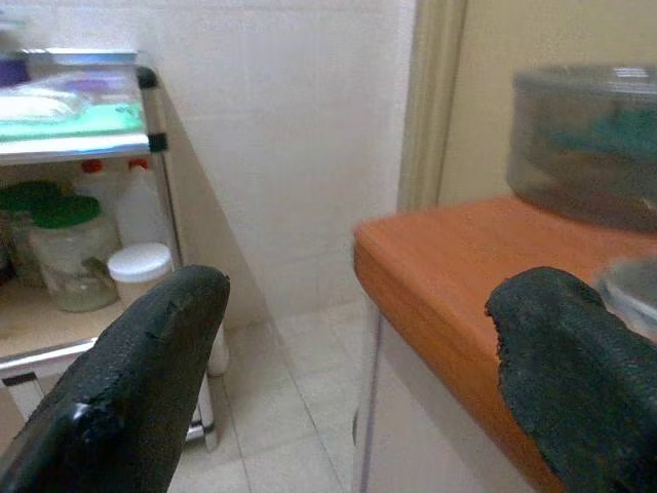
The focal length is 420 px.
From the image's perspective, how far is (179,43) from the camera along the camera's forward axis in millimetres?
867

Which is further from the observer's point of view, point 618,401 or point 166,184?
point 166,184

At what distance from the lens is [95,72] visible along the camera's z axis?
795mm

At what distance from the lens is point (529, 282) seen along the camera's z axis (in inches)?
3.44

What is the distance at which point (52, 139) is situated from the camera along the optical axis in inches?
22.49

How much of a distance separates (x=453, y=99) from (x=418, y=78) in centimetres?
10.1

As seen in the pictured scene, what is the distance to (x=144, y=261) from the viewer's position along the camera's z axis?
0.732 m

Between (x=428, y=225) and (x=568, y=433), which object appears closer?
(x=568, y=433)

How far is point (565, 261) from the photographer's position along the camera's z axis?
237 millimetres

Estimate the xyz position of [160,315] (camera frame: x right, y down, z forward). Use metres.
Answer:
(-0.029, 0.013, 0.071)

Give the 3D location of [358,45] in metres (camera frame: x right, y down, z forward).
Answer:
(0.071, -0.470, 1.000)

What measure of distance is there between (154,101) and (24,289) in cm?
53.8

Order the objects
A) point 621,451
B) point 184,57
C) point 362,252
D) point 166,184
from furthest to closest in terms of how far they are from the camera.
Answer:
point 184,57 → point 166,184 → point 362,252 → point 621,451

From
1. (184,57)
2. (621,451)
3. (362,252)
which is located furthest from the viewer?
(184,57)

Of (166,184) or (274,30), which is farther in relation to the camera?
(274,30)

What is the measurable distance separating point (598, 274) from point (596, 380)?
189 mm

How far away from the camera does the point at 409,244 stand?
0.254m

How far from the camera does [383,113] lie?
3.614 ft

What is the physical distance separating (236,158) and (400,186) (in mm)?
448

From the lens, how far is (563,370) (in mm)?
72

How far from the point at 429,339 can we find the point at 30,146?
593 mm

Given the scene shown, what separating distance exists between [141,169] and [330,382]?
2.165ft

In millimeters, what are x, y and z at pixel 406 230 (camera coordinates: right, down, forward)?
(49, -7, 269)
